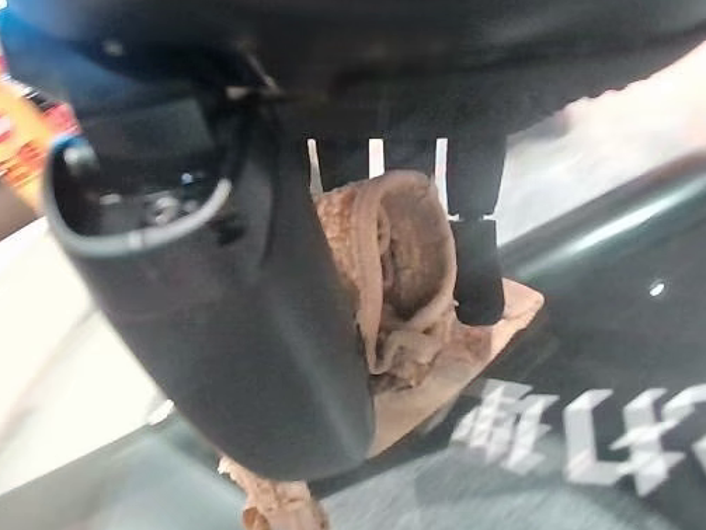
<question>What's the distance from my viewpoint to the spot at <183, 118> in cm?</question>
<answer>5.4 centimetres.</answer>
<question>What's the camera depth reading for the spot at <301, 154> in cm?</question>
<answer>6.6 centimetres.</answer>
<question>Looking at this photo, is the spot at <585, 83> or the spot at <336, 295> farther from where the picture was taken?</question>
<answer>The spot at <336, 295>.</answer>
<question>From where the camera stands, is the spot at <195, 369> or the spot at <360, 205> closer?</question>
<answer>The spot at <195, 369>.</answer>
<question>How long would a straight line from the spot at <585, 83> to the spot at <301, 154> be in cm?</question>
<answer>4.1 centimetres.</answer>
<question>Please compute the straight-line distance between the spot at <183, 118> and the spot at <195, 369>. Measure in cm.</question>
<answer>3.8 centimetres.</answer>
